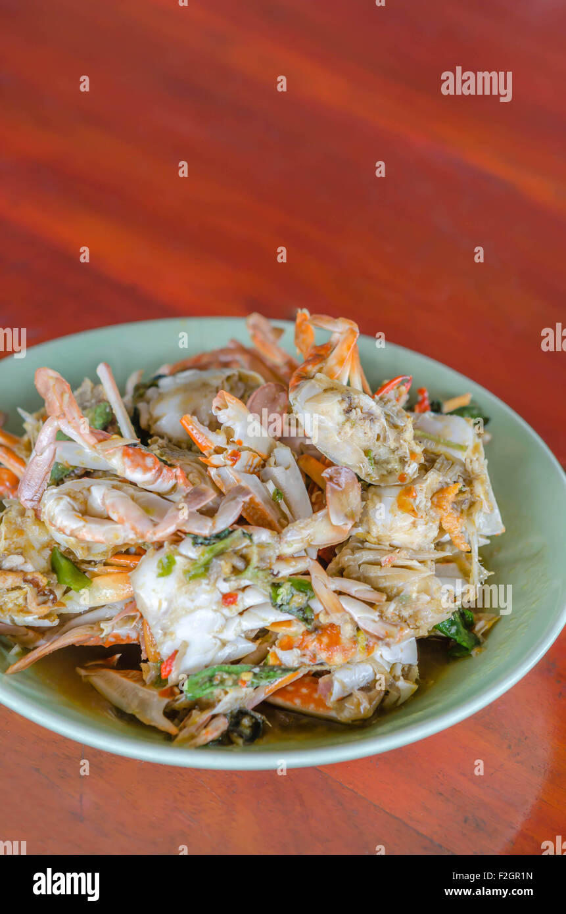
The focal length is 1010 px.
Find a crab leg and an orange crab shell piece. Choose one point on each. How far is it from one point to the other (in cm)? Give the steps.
Crab leg: at (115, 400), depth: about 44.8 cm
Orange crab shell piece: at (303, 697), depth: about 40.0 cm
Offset across the image: about 14.7 cm
Depth offset = 44.8 - 40.0 = 4.8 cm
Straight-line distance = sqrt(offset across the image^2 + depth offset^2) = sqrt(14.7^2 + 4.8^2) = 15.5 cm
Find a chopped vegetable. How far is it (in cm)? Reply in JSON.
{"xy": [231, 678], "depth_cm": 38.2}
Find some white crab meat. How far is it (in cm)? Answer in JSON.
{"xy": [198, 613], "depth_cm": 37.8}
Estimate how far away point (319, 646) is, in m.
0.380
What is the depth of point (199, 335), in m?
0.542
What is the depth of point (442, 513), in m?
0.405
